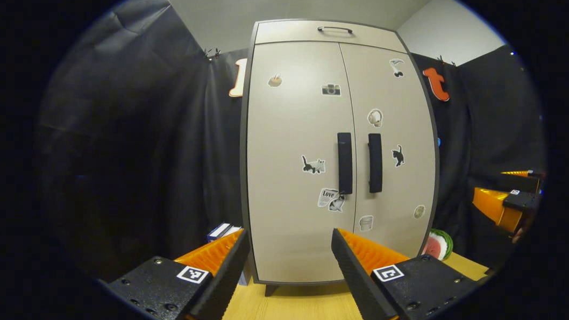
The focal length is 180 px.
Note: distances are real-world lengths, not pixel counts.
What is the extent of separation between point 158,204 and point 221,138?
0.470 metres

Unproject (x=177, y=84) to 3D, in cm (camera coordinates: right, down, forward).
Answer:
(-46.6, -36.5, 57.2)

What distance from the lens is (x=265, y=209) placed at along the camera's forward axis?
0.372 metres

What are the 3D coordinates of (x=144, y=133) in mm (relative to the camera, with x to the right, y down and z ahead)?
(-474, -97, 434)

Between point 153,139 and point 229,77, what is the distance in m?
0.577

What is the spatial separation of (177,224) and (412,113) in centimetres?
95.1

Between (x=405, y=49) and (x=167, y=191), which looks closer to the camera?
(x=405, y=49)

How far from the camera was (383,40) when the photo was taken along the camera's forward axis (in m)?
0.356

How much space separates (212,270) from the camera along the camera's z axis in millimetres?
75

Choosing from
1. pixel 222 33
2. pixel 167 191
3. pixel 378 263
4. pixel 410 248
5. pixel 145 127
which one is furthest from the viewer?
pixel 222 33

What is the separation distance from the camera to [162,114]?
1.687 ft

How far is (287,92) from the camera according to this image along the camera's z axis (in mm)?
373

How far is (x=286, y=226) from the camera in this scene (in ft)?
1.214

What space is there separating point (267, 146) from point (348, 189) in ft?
0.662

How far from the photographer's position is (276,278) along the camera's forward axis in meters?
0.378

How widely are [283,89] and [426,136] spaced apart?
1.302 feet

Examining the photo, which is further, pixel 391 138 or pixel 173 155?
pixel 173 155

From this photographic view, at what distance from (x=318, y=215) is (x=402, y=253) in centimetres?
31.5

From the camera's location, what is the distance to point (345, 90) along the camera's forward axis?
0.362m

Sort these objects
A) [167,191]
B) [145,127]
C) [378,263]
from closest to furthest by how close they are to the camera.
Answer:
[378,263]
[145,127]
[167,191]

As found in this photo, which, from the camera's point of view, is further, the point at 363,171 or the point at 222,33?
the point at 222,33

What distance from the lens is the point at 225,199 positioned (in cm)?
81.2

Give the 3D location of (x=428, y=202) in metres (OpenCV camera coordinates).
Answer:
(0.388, 0.135, 0.331)
